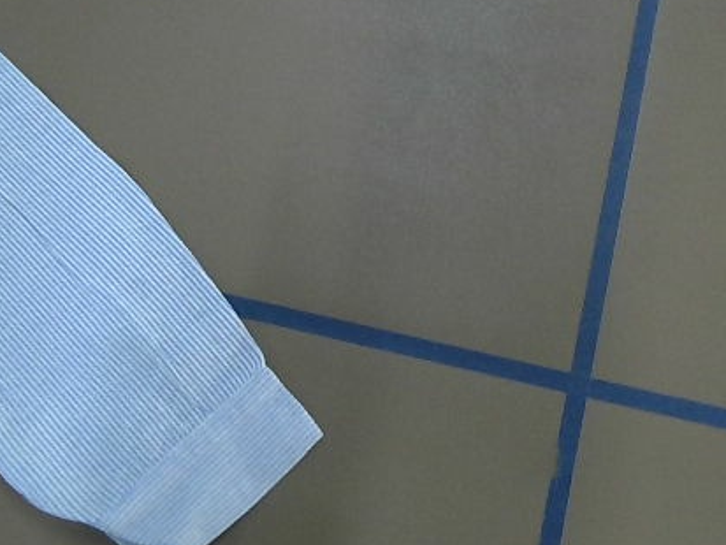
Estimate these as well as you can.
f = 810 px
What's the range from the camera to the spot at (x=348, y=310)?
0.397 metres

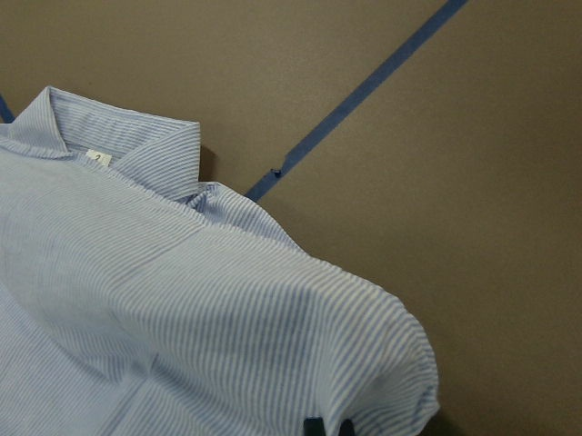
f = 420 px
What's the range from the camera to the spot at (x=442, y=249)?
0.219 metres

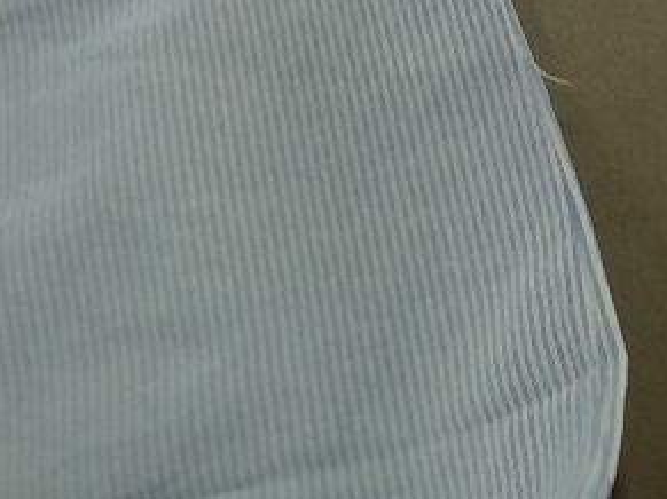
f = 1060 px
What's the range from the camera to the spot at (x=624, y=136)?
0.243 metres

